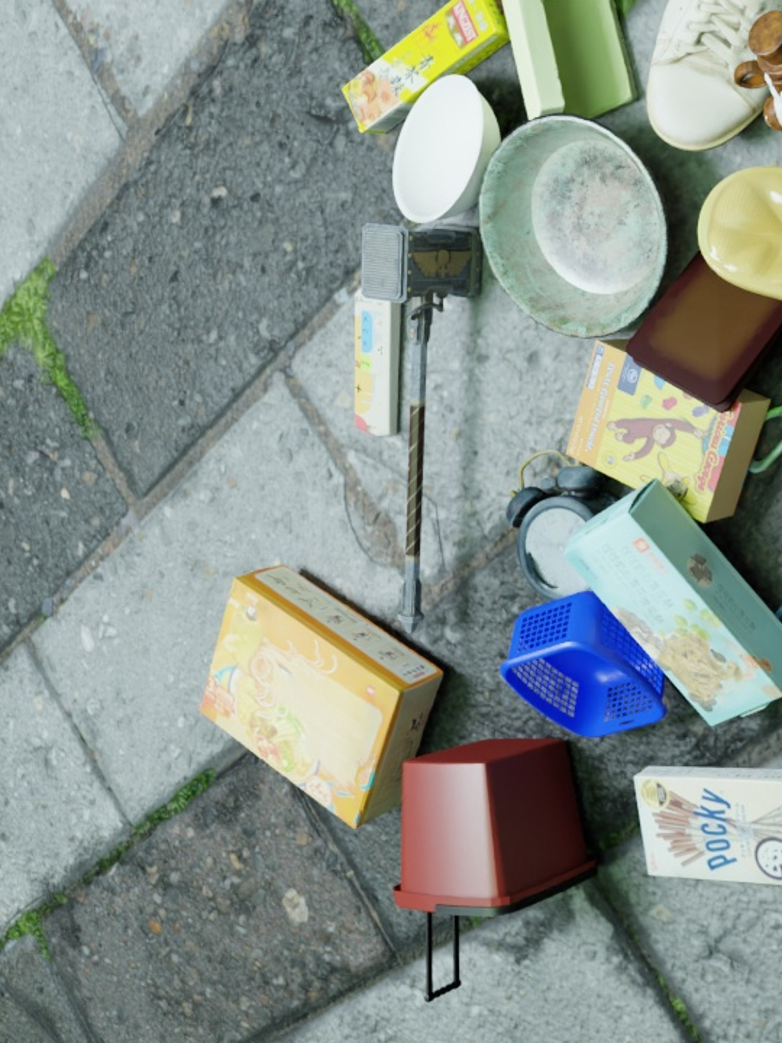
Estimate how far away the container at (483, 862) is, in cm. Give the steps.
Opposite edges: (452, 746), (452, 990)
True span ~ 19.3 cm
Span in pixels = 990 - 746 = 244 px
Focal length ~ 1330 px
Distance = focal length * true span / span in pixels = 1330 * 19.3 / 244 = 105.2 cm
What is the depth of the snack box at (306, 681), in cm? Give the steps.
Opposite edges: (221, 623), (416, 755)
True span ~ 20.5 cm
Span in pixels = sqrt((416 - 221)**2 + (755 - 623)**2) = 235 px
Distance = focal length * true span / span in pixels = 1330 * 20.5 / 235 = 116.0 cm
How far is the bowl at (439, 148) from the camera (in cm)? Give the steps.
Opposite edges: (469, 79), (412, 223)
True span ~ 11.6 cm
Span in pixels = sqrt((469 - 412)**2 + (223 - 79)**2) = 155 px
Distance = focal length * true span / span in pixels = 1330 * 11.6 / 155 = 99.5 cm
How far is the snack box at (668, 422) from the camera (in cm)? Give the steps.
Opposite edges: (578, 403), (749, 465)
True span ~ 13.0 cm
Span in pixels = sqrt((749 - 578)**2 + (465 - 403)**2) = 182 px
Distance = focal length * true span / span in pixels = 1330 * 13.0 / 182 = 95.0 cm
